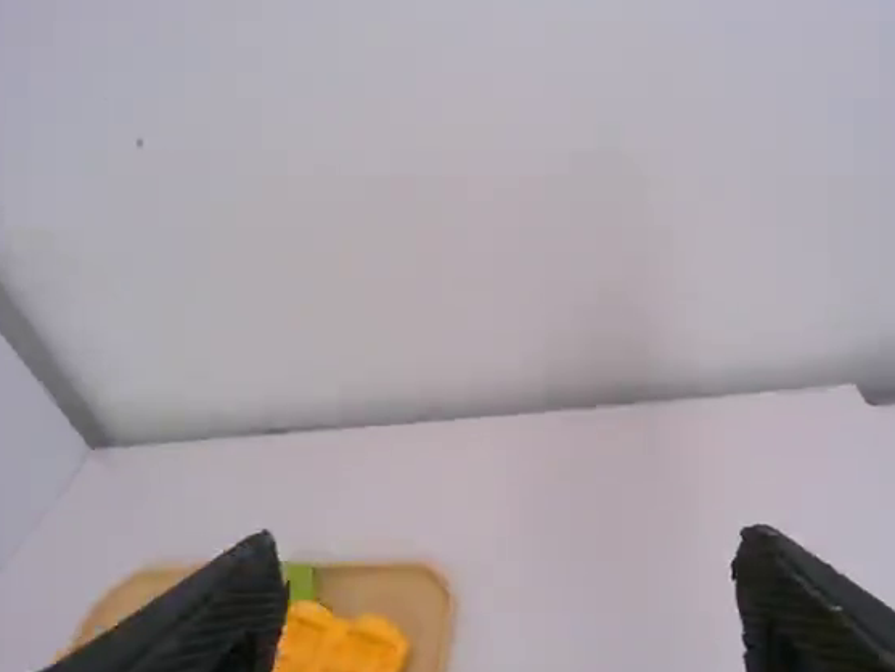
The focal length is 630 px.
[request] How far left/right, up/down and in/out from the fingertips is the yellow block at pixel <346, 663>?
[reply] left: 3.8 inches; down: 10.5 inches; forward: 7.0 inches
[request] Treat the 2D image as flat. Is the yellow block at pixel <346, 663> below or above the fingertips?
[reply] below
